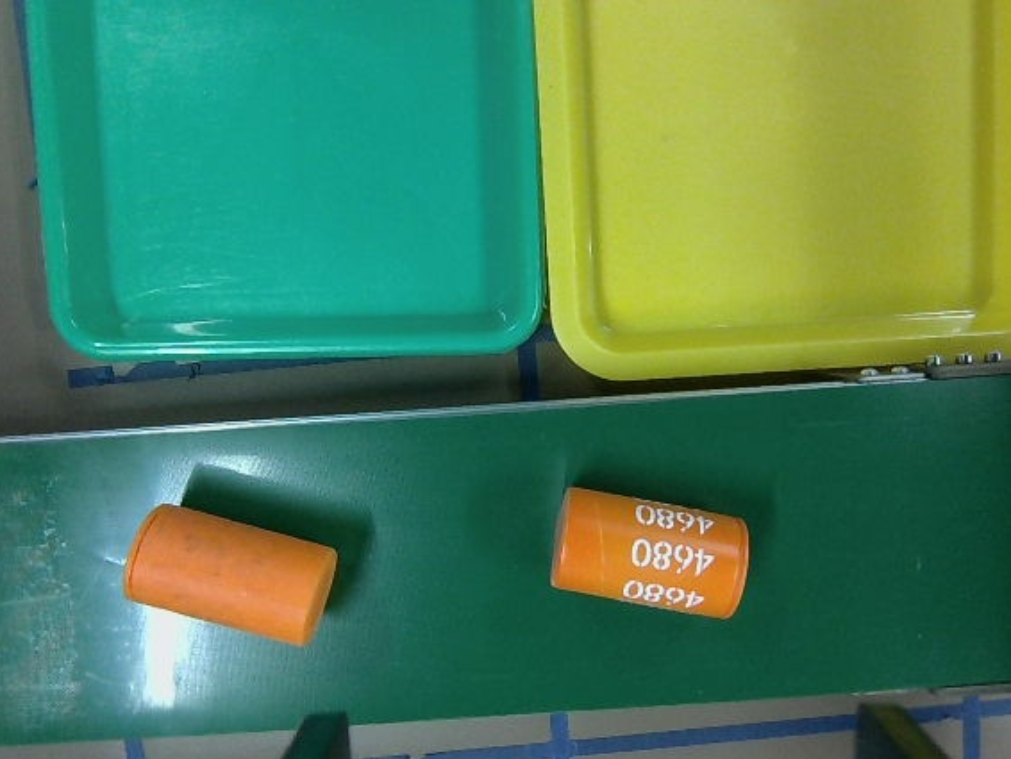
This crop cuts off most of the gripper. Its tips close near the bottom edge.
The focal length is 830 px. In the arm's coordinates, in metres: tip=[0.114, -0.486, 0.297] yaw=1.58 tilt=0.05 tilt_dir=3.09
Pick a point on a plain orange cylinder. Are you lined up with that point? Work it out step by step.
Plain orange cylinder: pixel (197, 563)
Spot straight below the gripper: (563, 530)
Offset right in the picture ≈ -0.165 m
Offset up in the picture ≈ -0.011 m
Picture right, in the arm's axes = (cos(yaw), sin(yaw)) = (cos(1.58), sin(1.58)) = (-0.009, 1.000)
Picture up, in the arm's axes = (-sin(yaw), cos(yaw)) = (-1.000, -0.009)
Move = offset right · picture right + offset up · picture up = -0.165 · (-0.009, 1.000) + (-0.011) · (-1.000, -0.009) = (0.012, -0.165) m
New position = tip + move = (0.114, -0.486) + (0.012, -0.165) = (0.126, -0.651) m
Length of the move = √(0.012² + (-0.165)²) = 0.165 m
Lined up (within 0.02 m)? 0.165 ≥ 0.02, so no
